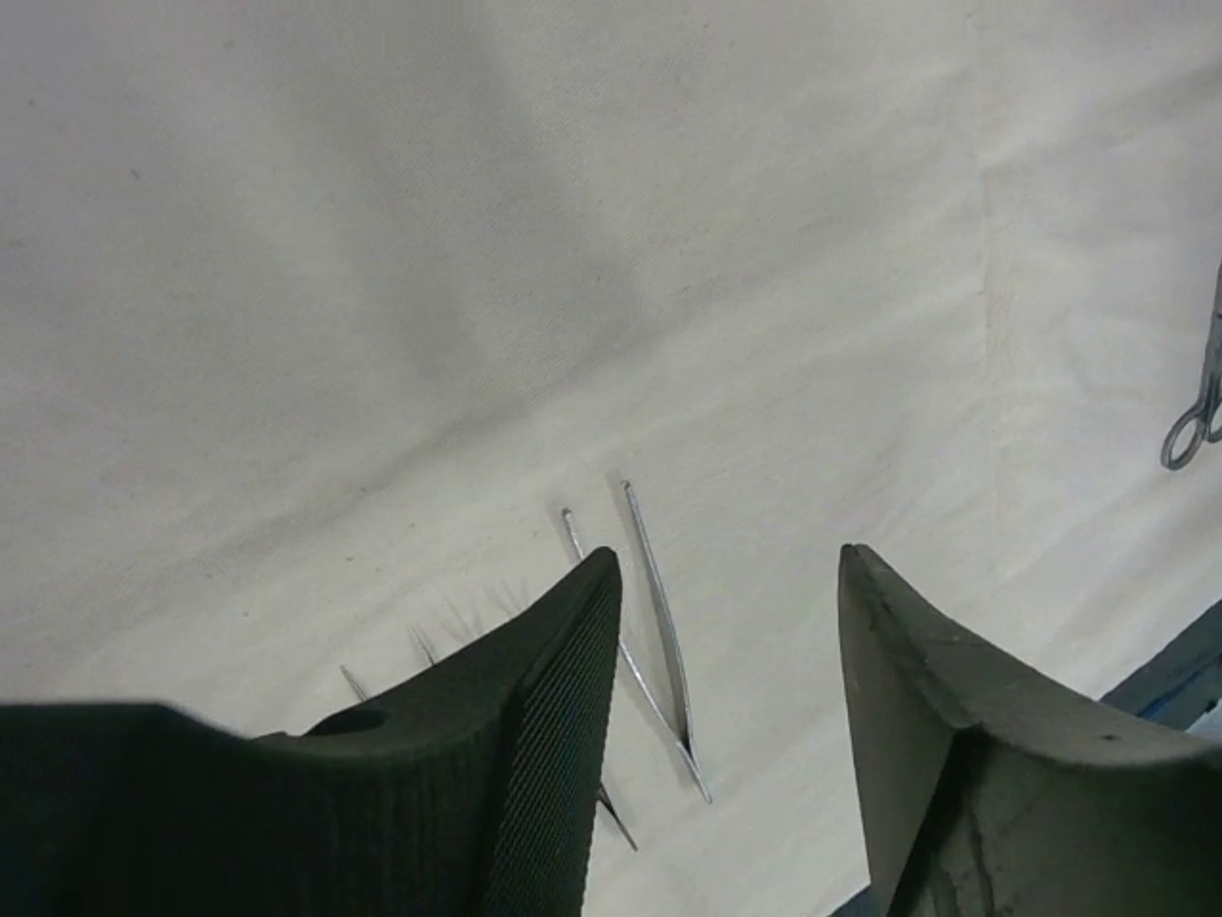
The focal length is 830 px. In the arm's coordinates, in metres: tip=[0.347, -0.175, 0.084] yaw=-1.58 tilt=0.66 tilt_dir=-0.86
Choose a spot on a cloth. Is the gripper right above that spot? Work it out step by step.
Cloth: pixel (375, 268)
Going straight down, the gripper lands at: (591, 435)
Gap right in the image ≈ -0.043 m
Gap up in the image ≈ 0.047 m
Image right, in the arm's axes = (cos(yaw), sin(yaw)) = (cos(-1.58), sin(-1.58)) = (-0.009, -1.000)
Image up, in the arm's axes = (-sin(yaw), cos(yaw)) = (1.000, -0.009)
Move = gap right · image right + gap up · image up = -0.043 · (-0.009, -1.000) + 0.047 · (1.000, -0.009) = (0.047, 0.043) m
Target = tip + move = (0.347, -0.175) + (0.047, 0.043) = (0.394, -0.132) m
Distance to move = √(0.047² + 0.043²) = 0.064 m
Lined up (within 0.02 m)? 0.064 ≥ 0.02, so no
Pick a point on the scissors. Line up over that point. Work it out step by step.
Scissors: pixel (1219, 392)
Going straight down, the gripper lands at: (591, 435)
Gap right in the image ≈ 0.289 m
Gap up in the image ≈ -0.045 m (as if seen from straight overhead; perspective puts the point's pixel above the landing spot)
Image right, in the arm's axes = (cos(yaw), sin(yaw)) = (cos(-1.58), sin(-1.58)) = (-0.009, -1.000)
Image up, in the arm's axes = (-sin(yaw), cos(yaw)) = (1.000, -0.009)
Move = gap right · image right + gap up · image up = 0.289 · (-0.009, -1.000) + (-0.045) · (1.000, -0.009) = (-0.048, -0.289) m
Target = tip + move = (0.347, -0.175) + (-0.048, -0.289) = (0.299, -0.464) m
Distance to move = √((-0.048)² + (-0.289)²) = 0.293 m
Lined up before moving (within 0.02 m)? 0.293 ≥ 0.02, so no
